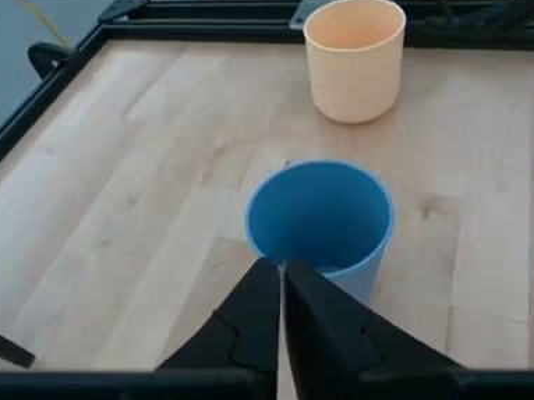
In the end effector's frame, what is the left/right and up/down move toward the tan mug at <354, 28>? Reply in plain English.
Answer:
Move 0.098 meters right and 0.064 meters up.
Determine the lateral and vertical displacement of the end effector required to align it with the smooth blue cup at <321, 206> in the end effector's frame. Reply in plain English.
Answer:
Move 0.043 meters right and 0.049 meters down.
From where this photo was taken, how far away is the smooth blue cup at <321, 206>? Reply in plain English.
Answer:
Its depth is about 0.296 meters.
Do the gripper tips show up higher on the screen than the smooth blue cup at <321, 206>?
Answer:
No.
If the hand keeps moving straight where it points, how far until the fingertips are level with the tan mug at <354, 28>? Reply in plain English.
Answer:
0.357 meters from the fingertips.
